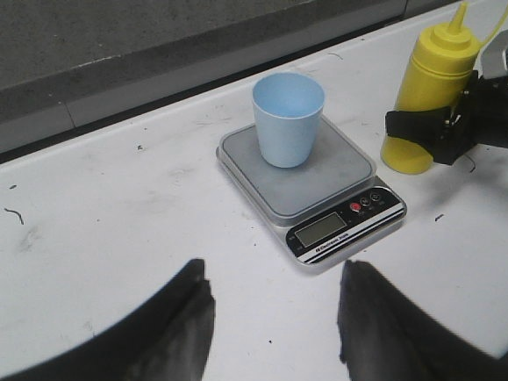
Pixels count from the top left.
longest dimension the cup Around 10.0 cm.
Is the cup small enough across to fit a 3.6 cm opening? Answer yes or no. No.
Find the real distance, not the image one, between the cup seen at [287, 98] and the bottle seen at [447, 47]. Around 16.4 cm.
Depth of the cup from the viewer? Around 46.3 cm.
